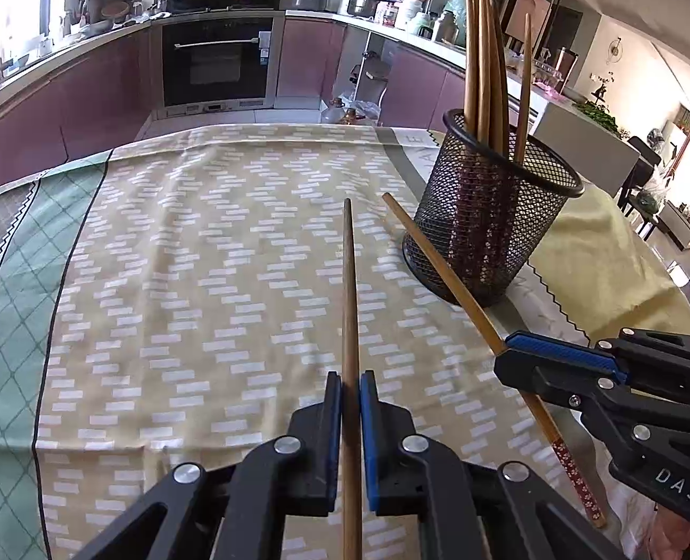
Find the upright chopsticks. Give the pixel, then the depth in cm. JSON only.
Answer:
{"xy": [484, 62], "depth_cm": 15.5}

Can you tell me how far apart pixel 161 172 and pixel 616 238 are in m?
0.525

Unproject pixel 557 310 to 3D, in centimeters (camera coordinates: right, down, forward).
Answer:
(16.0, 2.1, 20.7)

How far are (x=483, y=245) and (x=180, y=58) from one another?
7.781ft

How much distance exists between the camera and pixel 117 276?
0.161m

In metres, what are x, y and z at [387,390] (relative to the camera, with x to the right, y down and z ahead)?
(0.020, 0.052, 0.148)

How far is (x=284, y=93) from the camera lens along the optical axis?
209.4cm

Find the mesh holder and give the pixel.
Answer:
(492,231)

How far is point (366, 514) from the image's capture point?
0.108 meters

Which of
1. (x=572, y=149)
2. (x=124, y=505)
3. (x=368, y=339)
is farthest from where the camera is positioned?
(x=572, y=149)

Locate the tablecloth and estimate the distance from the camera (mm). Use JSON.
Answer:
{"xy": [161, 273], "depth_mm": 167}

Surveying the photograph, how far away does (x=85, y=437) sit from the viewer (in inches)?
3.89

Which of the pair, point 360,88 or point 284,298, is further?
point 360,88

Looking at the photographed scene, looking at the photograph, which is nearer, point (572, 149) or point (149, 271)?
point (149, 271)

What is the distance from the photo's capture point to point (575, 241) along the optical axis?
283mm

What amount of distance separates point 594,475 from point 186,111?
2.584 metres

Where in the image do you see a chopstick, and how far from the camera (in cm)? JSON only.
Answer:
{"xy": [350, 326], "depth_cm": 13.8}

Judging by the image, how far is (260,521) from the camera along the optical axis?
0.163ft

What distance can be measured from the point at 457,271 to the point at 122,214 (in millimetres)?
231

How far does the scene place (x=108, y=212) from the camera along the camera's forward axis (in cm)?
19.3

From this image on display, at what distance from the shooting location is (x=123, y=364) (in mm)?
128
